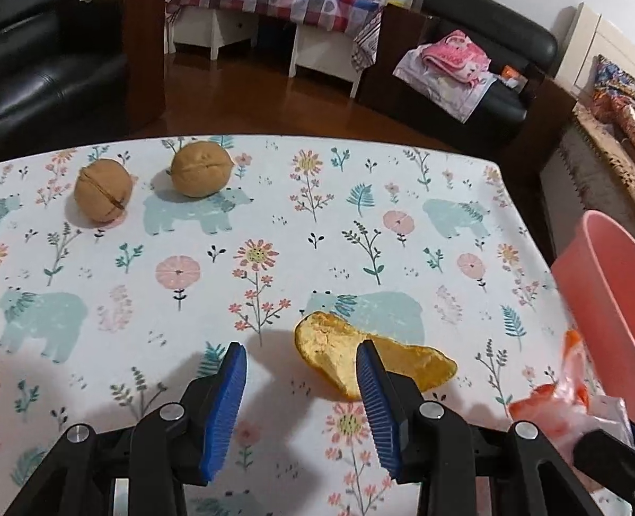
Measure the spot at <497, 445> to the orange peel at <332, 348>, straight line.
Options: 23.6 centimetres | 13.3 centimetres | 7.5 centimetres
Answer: 7.5 centimetres
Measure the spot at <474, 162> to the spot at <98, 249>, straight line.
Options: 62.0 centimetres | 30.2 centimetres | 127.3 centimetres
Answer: 30.2 centimetres
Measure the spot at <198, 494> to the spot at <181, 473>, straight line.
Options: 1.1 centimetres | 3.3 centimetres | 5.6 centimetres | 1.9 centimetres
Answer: 5.6 centimetres
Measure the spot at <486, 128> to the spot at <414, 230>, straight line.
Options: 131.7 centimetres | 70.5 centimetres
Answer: 131.7 centimetres
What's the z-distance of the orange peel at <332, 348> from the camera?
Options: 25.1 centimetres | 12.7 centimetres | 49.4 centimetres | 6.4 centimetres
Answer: 12.7 centimetres
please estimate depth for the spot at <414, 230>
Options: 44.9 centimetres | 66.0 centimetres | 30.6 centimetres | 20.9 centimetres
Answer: 20.9 centimetres
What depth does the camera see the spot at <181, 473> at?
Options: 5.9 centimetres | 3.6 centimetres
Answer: 5.9 centimetres
